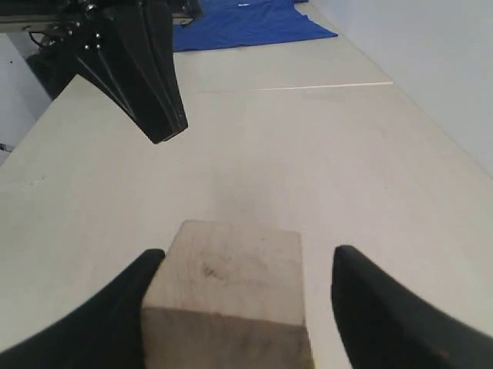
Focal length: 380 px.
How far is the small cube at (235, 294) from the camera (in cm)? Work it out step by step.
Real size ≈ 3.9 cm
Edges: (145, 294), (303, 294)
Size in pixels = 303 - 145 = 158 px
Depth = focal length · real size / size in pixels = 380 · 3.9 / 158 = 9.4 cm
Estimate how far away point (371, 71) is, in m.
0.825
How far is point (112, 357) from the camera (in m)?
0.075
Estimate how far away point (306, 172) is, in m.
0.532
